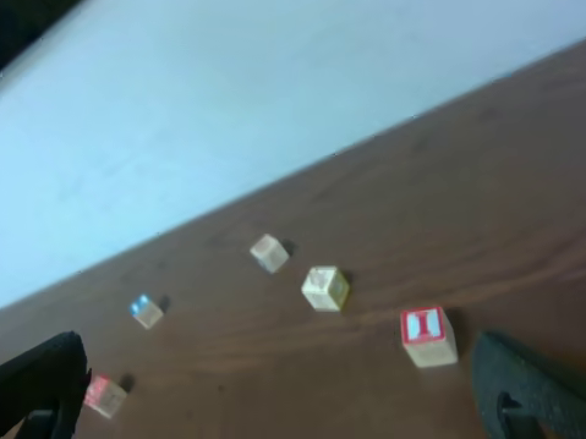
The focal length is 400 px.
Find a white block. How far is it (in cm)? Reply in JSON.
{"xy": [427, 330], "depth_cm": 27.6}
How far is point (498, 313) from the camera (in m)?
0.291
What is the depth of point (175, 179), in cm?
71.8
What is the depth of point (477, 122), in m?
0.484
